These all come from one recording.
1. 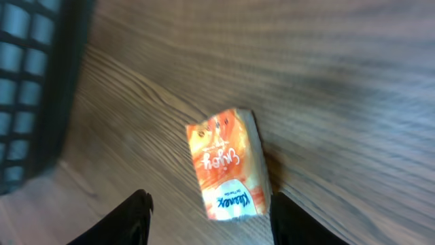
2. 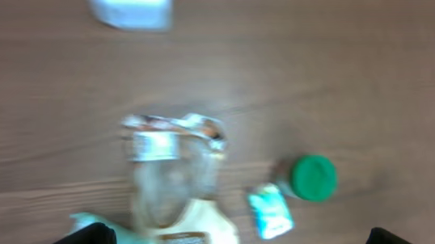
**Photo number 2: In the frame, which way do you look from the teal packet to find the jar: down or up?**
up

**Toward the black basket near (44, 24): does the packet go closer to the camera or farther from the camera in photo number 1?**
farther

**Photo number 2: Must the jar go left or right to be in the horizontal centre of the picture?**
left

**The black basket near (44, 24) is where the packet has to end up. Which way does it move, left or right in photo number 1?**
left

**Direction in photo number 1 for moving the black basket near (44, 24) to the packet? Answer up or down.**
down

